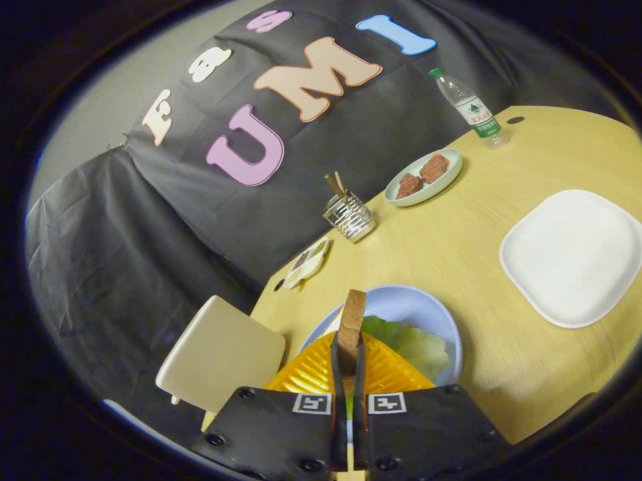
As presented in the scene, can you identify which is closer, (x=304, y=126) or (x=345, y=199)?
(x=345, y=199)

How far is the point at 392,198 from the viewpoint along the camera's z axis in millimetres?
510

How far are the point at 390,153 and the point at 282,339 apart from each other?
0.716m

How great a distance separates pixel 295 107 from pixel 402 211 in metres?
0.599

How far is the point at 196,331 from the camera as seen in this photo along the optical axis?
0.818 feet

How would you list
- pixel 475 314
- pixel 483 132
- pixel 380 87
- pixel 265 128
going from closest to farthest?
pixel 475 314 → pixel 483 132 → pixel 380 87 → pixel 265 128

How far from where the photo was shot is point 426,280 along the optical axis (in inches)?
9.47

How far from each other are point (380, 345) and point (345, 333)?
23 millimetres

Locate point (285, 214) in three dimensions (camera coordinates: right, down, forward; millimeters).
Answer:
(-144, -123, 879)

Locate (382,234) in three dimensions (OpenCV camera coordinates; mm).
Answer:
(124, -16, 436)

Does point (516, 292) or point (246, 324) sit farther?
point (246, 324)

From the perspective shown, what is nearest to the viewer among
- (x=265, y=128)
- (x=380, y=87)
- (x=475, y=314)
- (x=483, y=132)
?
(x=475, y=314)

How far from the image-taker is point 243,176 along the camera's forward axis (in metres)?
0.838

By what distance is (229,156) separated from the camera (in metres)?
0.808

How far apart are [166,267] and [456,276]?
997mm

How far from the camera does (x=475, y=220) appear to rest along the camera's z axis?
0.247 meters

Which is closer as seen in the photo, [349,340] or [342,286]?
[349,340]

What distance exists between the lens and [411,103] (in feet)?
1.851

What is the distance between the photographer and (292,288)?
0.577 m

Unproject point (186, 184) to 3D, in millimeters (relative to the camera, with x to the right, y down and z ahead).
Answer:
(-663, -310, 888)

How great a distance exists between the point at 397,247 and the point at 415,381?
11.64 inches

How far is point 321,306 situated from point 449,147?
63.4 centimetres

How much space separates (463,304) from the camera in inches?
6.78
